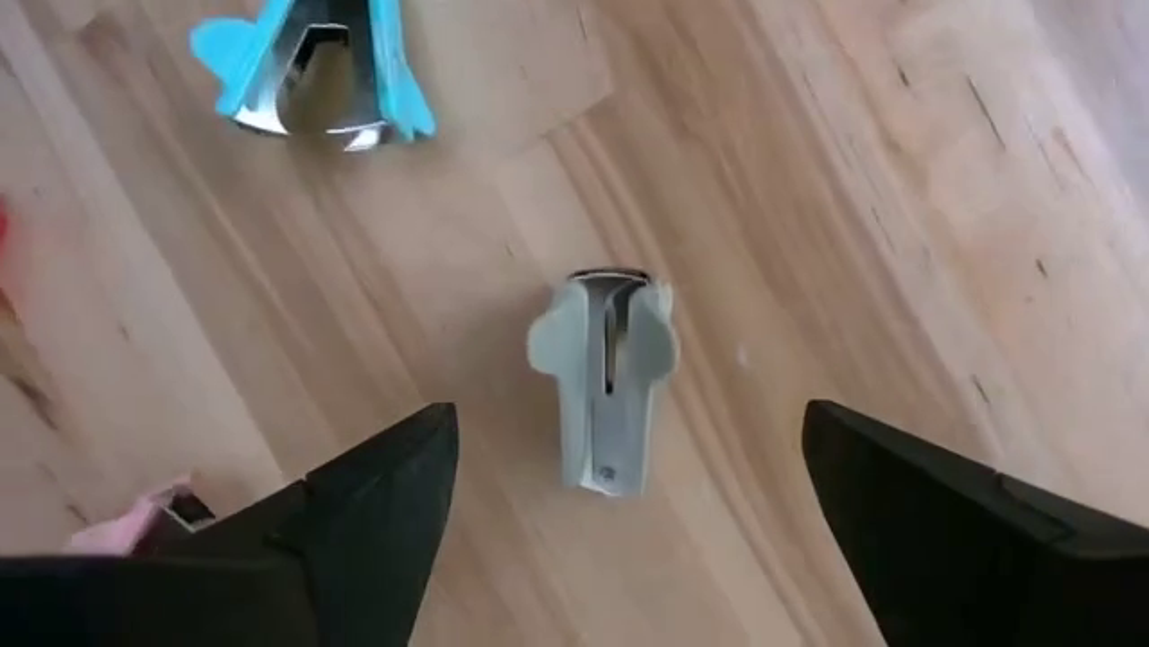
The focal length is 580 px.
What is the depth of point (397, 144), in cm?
14.5
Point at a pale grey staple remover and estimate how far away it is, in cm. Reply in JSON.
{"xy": [602, 374], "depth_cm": 13.4}
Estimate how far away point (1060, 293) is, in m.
0.137
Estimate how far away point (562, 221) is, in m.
0.143
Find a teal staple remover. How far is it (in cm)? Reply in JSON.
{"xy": [324, 72], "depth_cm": 14.5}
